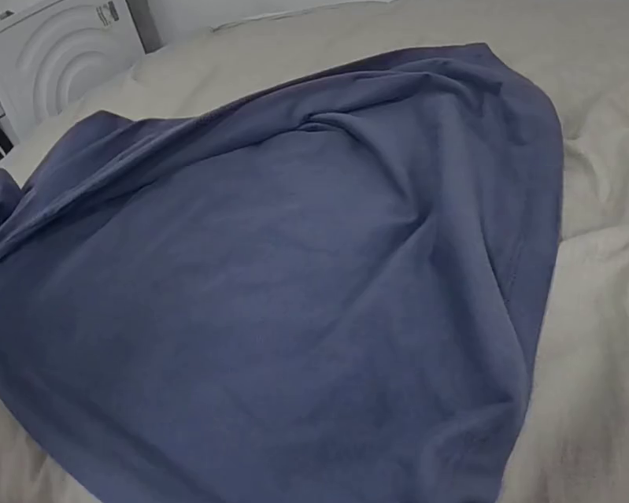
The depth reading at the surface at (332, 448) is 15.1 cm.
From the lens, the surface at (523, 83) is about 29.1 cm away.
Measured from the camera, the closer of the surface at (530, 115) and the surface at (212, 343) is the surface at (212, 343).
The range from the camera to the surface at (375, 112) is 31.8 cm.
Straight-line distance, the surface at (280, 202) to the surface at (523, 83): 19.4 cm.
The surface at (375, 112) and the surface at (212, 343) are 20.2 cm apart.
